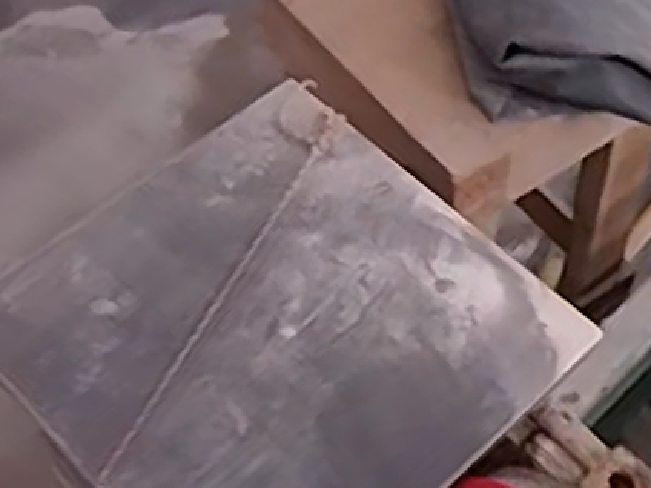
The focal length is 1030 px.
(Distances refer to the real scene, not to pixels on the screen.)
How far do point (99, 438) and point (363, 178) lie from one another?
247mm

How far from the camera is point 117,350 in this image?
2.146 feet

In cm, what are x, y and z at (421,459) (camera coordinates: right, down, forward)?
(5.9, 13.2, 62.7)

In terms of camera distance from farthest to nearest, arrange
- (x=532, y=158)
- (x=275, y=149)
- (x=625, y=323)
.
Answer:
(x=625, y=323) > (x=532, y=158) > (x=275, y=149)

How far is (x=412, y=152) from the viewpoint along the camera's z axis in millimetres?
776

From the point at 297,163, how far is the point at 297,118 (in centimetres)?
3.5

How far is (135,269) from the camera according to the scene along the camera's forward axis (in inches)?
26.48

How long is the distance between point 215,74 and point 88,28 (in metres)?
0.18

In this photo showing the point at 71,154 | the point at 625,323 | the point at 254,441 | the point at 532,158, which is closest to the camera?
the point at 254,441

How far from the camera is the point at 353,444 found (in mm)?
627

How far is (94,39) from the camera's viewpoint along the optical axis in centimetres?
134.8

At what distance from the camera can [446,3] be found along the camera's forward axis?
79.4 centimetres

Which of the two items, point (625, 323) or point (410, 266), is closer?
point (410, 266)

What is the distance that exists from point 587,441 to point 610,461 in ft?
0.07

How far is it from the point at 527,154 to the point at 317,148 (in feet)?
0.57

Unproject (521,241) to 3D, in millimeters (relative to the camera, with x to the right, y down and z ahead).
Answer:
(248, -3, 1300)

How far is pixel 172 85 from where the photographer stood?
1.33 metres

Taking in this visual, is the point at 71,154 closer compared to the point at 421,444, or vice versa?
the point at 421,444

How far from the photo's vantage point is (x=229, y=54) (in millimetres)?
1329

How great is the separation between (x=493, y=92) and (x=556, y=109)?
0.165 ft

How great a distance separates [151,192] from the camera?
0.72 m

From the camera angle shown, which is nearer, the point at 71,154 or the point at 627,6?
the point at 627,6

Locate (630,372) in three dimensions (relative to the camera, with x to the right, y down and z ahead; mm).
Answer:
(283, 119, 947)
